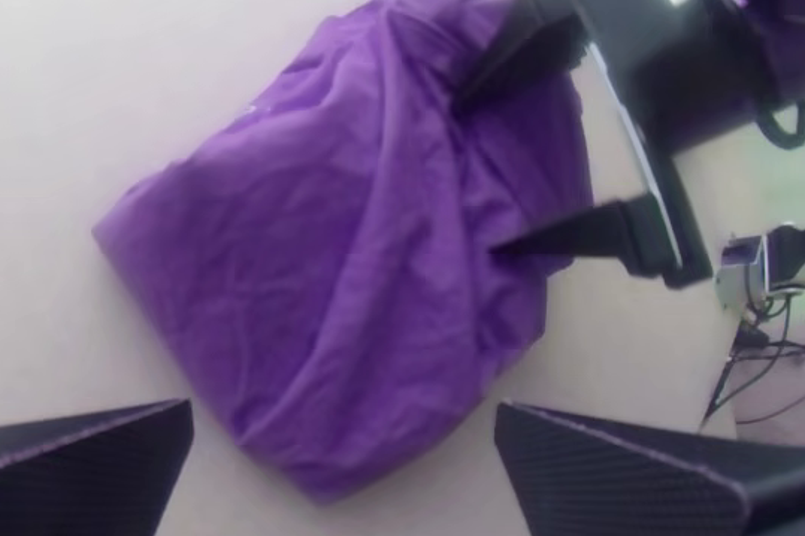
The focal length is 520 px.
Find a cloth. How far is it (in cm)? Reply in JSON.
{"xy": [341, 312], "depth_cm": 22.6}
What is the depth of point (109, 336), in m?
0.23
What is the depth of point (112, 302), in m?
0.23
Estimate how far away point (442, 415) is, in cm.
23.4
